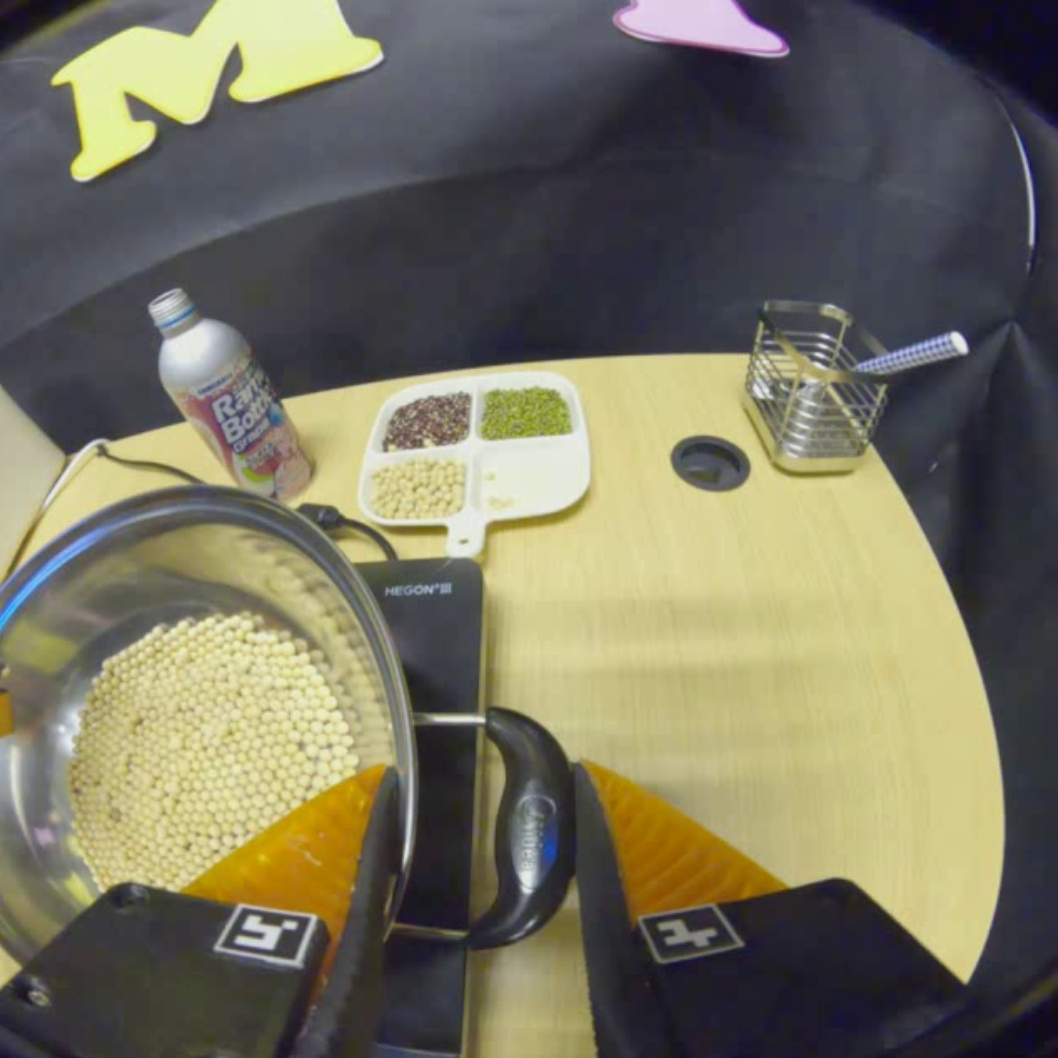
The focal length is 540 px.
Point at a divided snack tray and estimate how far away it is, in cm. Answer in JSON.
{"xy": [526, 474], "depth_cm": 35.1}
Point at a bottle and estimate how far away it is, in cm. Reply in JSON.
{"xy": [214, 379], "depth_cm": 30.0}
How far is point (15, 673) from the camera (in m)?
0.20
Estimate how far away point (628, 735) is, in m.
0.25
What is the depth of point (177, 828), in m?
0.19
